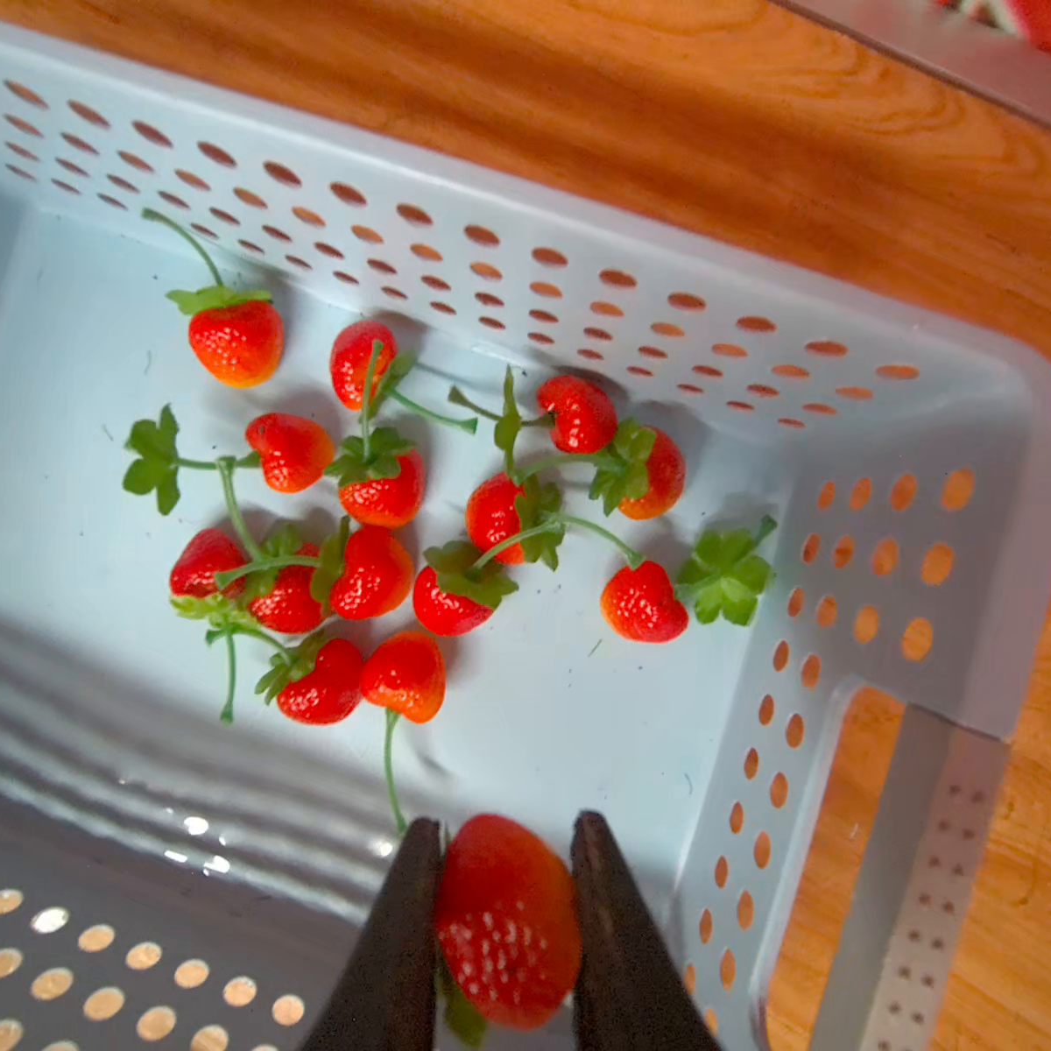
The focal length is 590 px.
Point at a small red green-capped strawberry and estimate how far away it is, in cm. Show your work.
Location: (505, 918)
Edge pixels: (436, 928), (576, 916)
Size in pixels = √((576 - 436)² + (928 - 916)²) = 141 px
Real size ≈ 1.8 cm
Distance from the camera = focal length · real size / size in pixels = 590 · 1.8 / 141 = 7.5 cm
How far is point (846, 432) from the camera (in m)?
0.158
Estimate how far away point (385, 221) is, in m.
0.133
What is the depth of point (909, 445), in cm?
13.6
